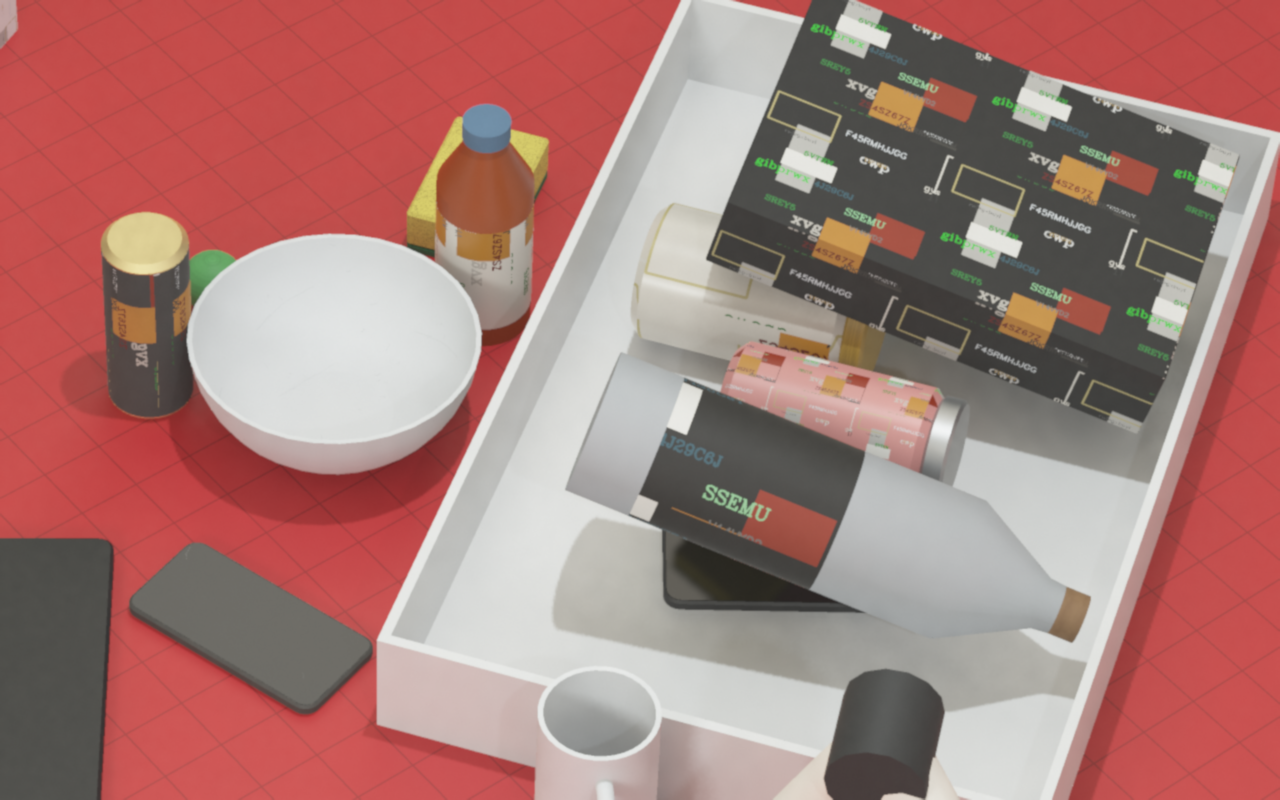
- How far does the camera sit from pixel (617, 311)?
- 3.38 m.
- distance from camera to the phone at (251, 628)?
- 3.17 m.
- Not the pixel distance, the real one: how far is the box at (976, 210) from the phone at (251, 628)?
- 0.51 m.
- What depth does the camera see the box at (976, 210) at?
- 3.26 m.
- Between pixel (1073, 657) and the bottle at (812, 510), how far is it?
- 0.21 m.
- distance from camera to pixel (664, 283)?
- 3.30 m.
